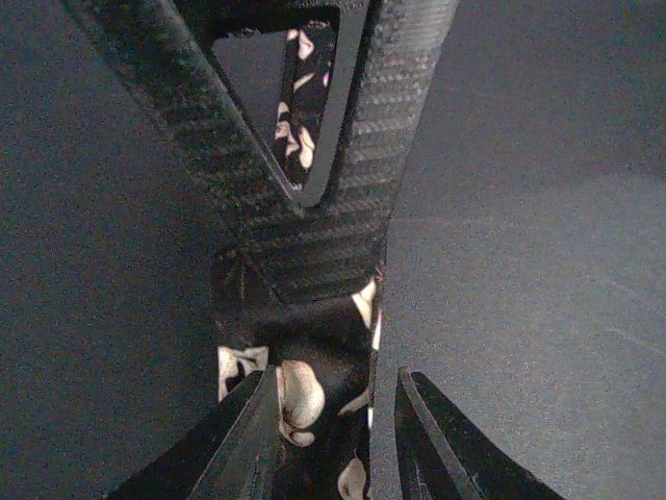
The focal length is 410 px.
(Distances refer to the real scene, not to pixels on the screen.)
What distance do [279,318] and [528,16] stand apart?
0.20 m

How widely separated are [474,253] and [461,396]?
48 mm

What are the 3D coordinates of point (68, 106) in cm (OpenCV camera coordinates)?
(-10.9, -6.0, 16.6)

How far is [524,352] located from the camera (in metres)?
0.13

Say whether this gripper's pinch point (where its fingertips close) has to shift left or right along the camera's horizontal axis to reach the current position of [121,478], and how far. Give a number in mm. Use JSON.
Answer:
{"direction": "left", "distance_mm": 59}

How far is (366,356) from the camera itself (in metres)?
0.09

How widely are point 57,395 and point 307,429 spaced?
0.263 feet

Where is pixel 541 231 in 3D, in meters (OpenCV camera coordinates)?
(0.074, -0.008, 0.145)

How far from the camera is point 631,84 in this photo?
0.18m

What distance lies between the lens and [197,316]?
0.13 metres

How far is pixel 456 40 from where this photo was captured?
18.7 cm

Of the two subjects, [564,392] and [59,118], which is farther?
[59,118]

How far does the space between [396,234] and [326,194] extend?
8.5 centimetres

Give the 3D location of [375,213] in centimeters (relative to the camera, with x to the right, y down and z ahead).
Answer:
(0.6, -0.6, 6.3)

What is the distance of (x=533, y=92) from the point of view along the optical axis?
0.571ft

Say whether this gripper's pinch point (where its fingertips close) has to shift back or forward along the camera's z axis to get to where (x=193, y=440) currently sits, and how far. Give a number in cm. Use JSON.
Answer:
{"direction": "back", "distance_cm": 3.3}

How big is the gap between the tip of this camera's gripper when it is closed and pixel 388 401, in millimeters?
30

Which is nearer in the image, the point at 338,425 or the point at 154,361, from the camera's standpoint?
the point at 338,425

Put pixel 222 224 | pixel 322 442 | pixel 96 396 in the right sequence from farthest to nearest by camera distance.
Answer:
pixel 222 224 → pixel 96 396 → pixel 322 442

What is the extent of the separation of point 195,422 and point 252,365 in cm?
3.8

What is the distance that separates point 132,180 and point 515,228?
14.1 centimetres

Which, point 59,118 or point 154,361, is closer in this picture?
point 154,361

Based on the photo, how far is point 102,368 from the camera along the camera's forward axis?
123 mm

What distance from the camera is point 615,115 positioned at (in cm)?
17.0

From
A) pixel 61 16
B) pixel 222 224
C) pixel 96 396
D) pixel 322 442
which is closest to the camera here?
pixel 322 442

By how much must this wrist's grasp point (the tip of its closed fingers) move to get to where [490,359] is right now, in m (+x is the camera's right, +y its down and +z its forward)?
(0.048, 0.000, 0.030)

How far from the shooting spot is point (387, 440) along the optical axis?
0.12 m
